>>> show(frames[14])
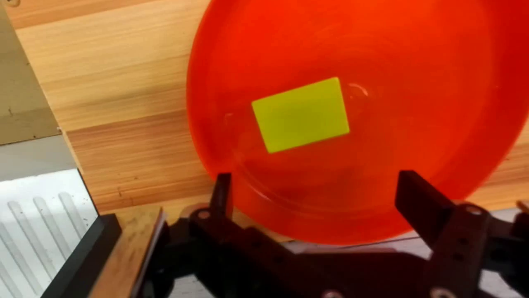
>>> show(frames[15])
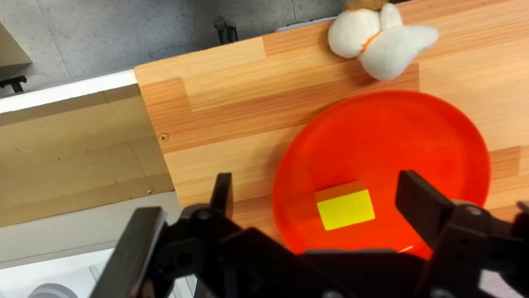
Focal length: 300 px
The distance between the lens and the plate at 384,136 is 26.3 cm.
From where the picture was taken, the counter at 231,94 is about 25.1 cm away.
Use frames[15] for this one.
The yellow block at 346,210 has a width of 4.2 cm.
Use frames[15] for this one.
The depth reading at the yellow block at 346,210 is 24.5 cm.
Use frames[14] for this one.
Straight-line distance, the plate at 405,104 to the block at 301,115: 7.8 cm.
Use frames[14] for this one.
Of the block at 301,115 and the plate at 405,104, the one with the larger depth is the plate.
